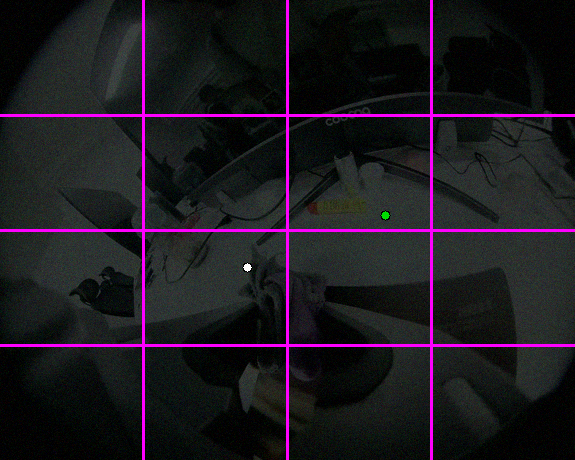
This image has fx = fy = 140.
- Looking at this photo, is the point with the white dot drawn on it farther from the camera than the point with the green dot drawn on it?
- Yes
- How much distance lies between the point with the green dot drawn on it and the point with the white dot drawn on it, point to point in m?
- 0.207 m
